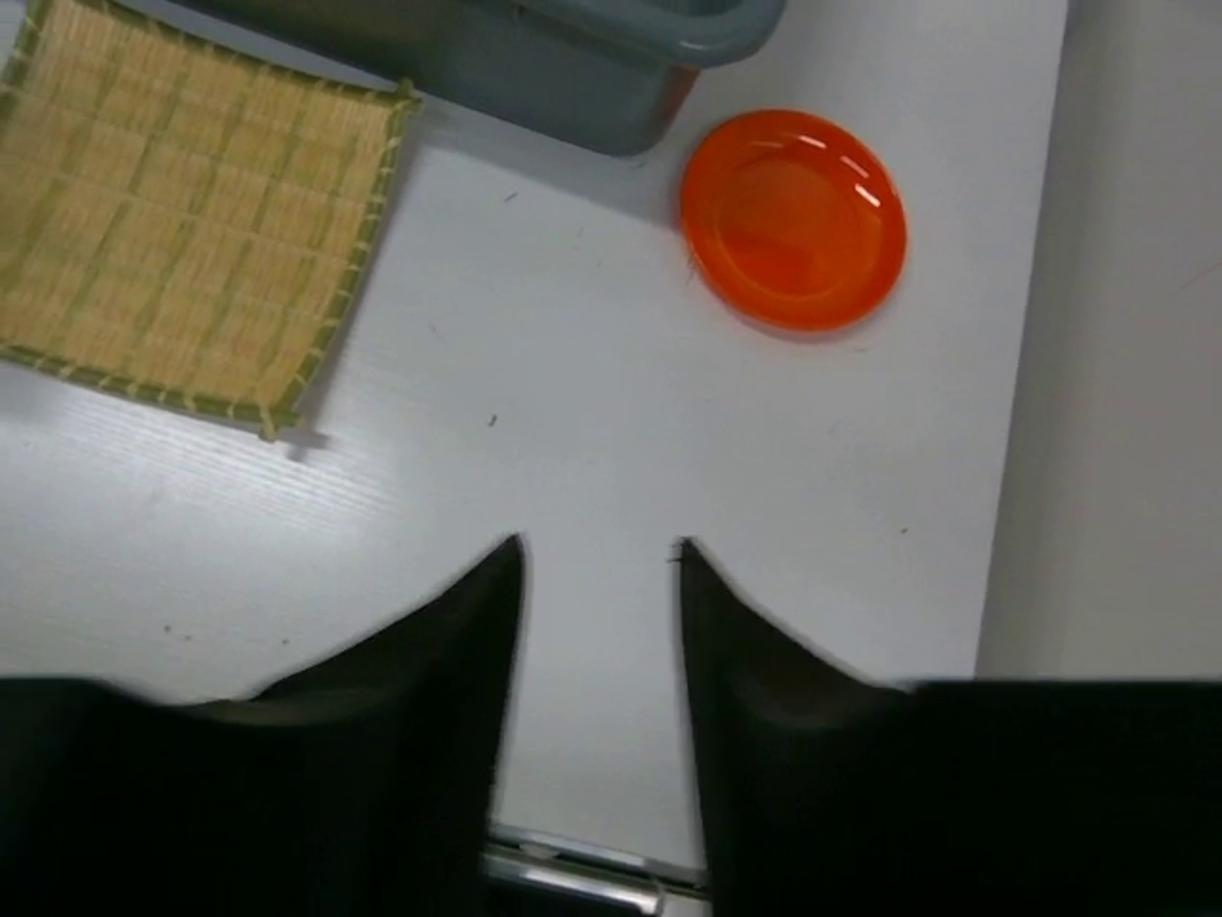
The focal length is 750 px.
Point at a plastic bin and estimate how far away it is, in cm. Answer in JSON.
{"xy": [596, 75], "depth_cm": 38.4}
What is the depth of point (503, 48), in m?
0.38
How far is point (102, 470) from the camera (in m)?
0.38
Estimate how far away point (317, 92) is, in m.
0.43
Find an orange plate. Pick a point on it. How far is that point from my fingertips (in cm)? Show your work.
Where the fingertips would meet: pixel (598, 549), depth ≈ 14.9 cm
Orange plate: pixel (791, 211), depth ≈ 47.9 cm
Forward = object depth - fingertip depth = 47.9 - 14.9 = 33.0 cm
Right of the fingertips ≈ 11.0 cm
Down from the fingertips ≈ -17.4 cm
Straight-line distance = √(forward² + right² + down²) = √(33.0² + 11.0² + (-17.4)²) = 38.9 cm
